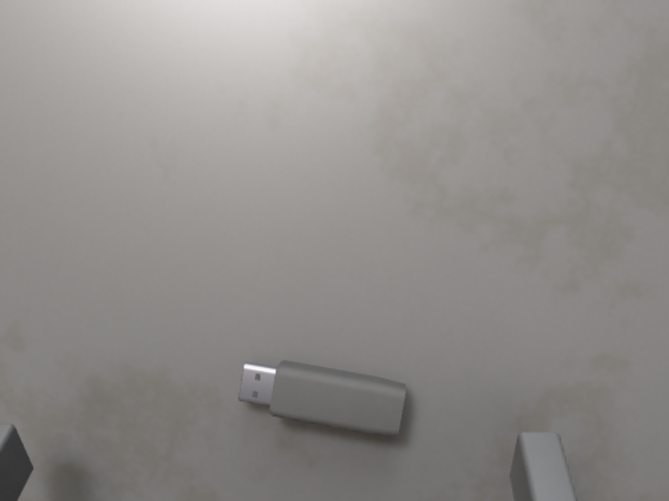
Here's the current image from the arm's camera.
- What's the range from the camera to the plug at [326, 396] (centimeters)?
- Approx. 13.3cm.
- How far is pixel [417, 255] from where the picture was taken (centimeters)?
- Approx. 13.7cm.
- Let me check the distance from pixel [2, 421] to the plug at [326, 396]. [centimeters]
- Approx. 7.2cm.
- Where along the depth axis is pixel [503, 421], counting from the camera (centimeters)?
- Approx. 13.8cm.
- Tell me how far into the scene pixel [284, 294] sits, measured from the camera. [centimeters]
- Approx. 14.0cm.
- How far is pixel [421, 195] from me, looking through this camera (centimeters)?
- Approx. 13.6cm.
- Find the distance between pixel [2, 421] and the camera. [centimeters]
- Approx. 14.8cm.
